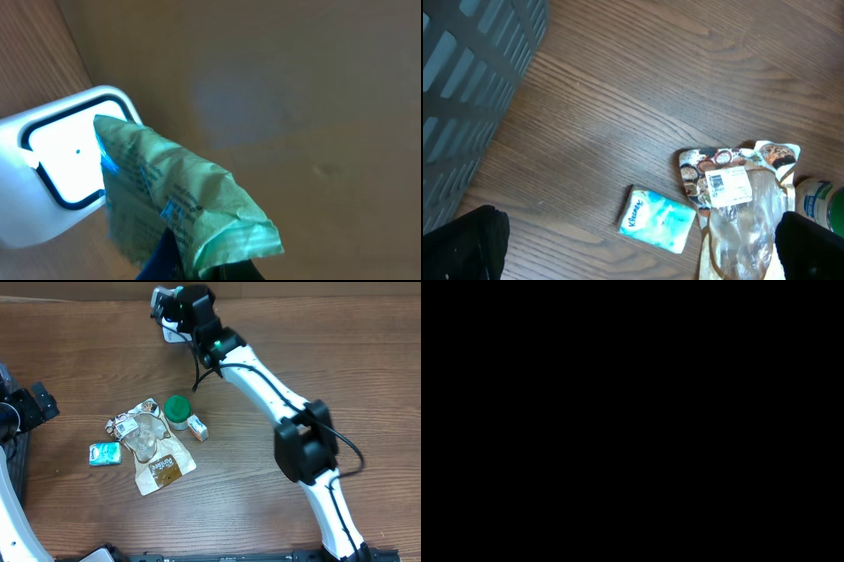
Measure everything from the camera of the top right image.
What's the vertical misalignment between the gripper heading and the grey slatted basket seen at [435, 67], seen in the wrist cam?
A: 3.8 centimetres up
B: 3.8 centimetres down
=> A: 3.8 centimetres up
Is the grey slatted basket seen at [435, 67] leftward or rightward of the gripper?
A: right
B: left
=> B: left
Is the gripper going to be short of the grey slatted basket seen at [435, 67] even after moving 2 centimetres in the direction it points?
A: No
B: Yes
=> B: Yes
